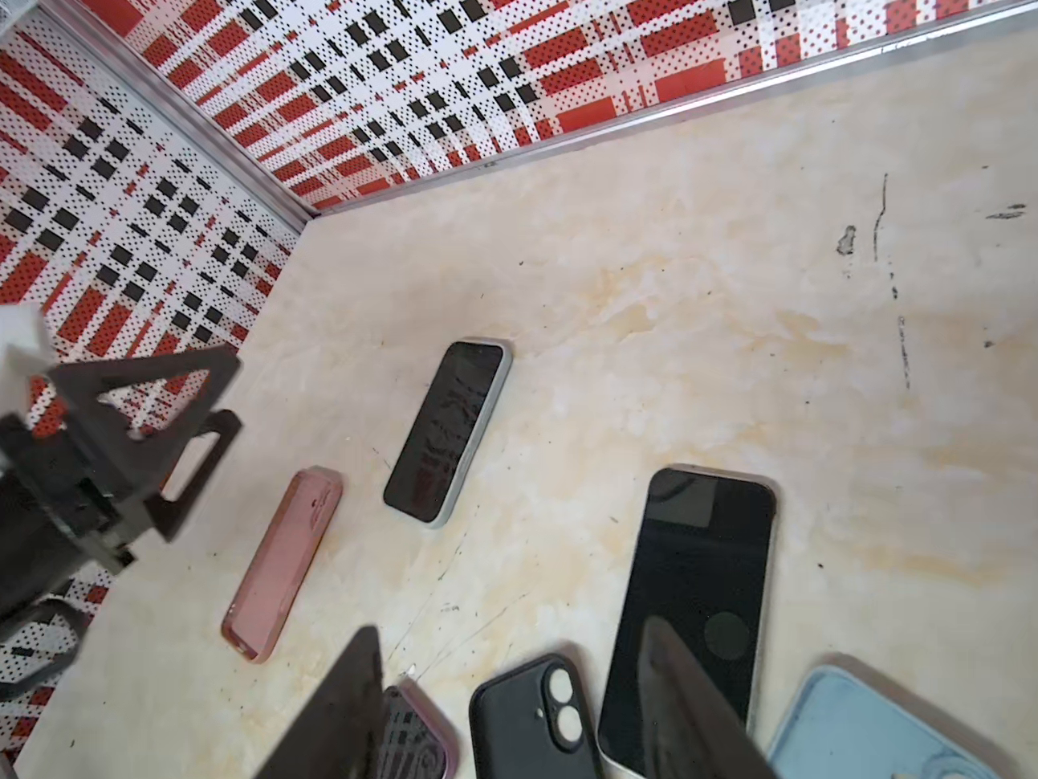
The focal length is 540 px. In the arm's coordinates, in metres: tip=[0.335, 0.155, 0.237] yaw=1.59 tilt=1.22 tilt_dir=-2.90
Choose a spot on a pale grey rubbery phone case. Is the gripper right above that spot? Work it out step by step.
Pale grey rubbery phone case: pixel (506, 360)
Where the gripper would land: (763, 761)
Offset right in the picture ≈ -0.122 m
Offset up in the picture ≈ 0.260 m
Picture right, in the arm's axes = (cos(yaw), sin(yaw)) = (cos(1.59), sin(1.59)) = (-0.019, 1.000)
Picture up, in the arm's axes = (-sin(yaw), cos(yaw)) = (-1.000, -0.019)
Move = offset right × picture right + offset up × picture up = -0.122 × (-0.019, 1.000) + 0.260 × (-1.000, -0.019) = (-0.258, -0.127) m
New position = tip + move = (0.335, 0.155) + (-0.258, -0.127) = (0.077, 0.028) m
Distance to move = √((-0.258)² + (-0.127)²) = 0.288 m
Lined up (within 0.02 m)? 0.288 ≥ 0.02, so no
